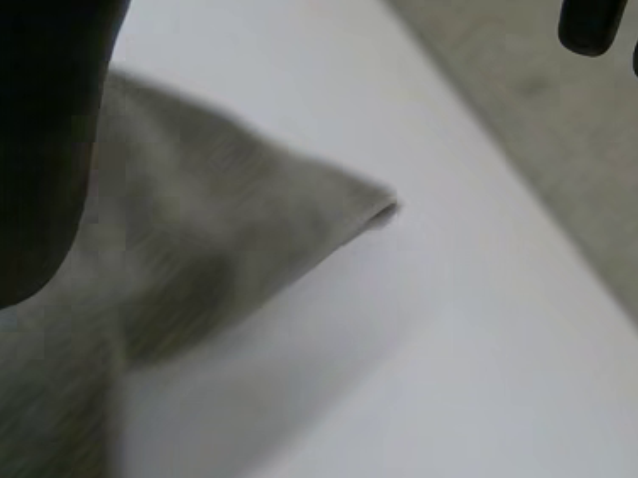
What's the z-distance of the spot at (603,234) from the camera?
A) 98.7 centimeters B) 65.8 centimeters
B) 65.8 centimeters

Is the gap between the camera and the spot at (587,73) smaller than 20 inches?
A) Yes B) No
B) No

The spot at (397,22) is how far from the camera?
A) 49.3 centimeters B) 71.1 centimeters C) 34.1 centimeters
B) 71.1 centimeters

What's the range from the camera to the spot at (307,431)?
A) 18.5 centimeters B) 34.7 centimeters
B) 34.7 centimeters

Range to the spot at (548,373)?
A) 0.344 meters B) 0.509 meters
B) 0.509 meters

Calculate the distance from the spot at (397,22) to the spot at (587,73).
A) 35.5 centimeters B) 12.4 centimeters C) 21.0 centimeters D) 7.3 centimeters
C) 21.0 centimeters

